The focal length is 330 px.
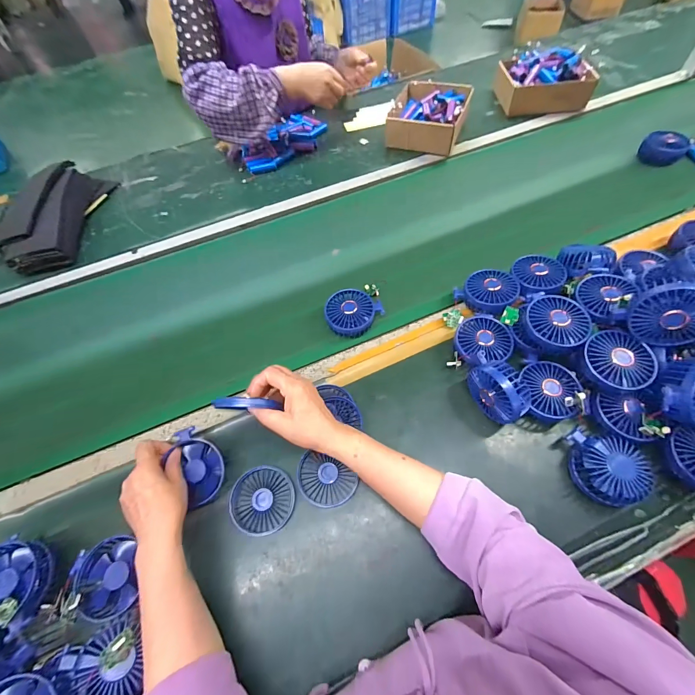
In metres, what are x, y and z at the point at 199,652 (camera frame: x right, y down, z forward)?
(-0.159, 0.328, 0.359)

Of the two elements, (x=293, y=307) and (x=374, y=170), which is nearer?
(x=293, y=307)

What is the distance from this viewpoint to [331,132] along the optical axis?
0.949 m

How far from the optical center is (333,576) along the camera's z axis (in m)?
0.439

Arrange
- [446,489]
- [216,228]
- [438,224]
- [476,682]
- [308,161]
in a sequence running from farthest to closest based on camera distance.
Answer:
[308,161] → [216,228] → [438,224] → [446,489] → [476,682]

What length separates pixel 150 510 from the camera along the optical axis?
40.3 cm

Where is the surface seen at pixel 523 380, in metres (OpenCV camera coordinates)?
(0.259, 0.048, 0.491)

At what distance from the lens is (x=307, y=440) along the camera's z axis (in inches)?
16.05

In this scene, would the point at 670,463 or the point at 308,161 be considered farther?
the point at 308,161

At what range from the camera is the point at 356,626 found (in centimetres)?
41.7

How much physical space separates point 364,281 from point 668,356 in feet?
1.645

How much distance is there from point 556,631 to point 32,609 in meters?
0.580

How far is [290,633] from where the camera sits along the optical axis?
416 millimetres

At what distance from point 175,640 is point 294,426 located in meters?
0.251

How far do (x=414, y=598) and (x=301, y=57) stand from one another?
4.221 feet

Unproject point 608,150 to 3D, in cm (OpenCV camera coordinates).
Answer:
(62.7, -47.2, 80.1)

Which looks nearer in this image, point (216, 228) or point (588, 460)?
point (588, 460)

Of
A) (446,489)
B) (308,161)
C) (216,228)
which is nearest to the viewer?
(446,489)

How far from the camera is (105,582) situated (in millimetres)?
440

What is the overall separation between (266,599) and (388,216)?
68.9 centimetres

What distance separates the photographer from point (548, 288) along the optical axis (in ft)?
1.848

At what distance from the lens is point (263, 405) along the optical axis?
0.437 m

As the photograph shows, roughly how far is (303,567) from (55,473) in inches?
16.26
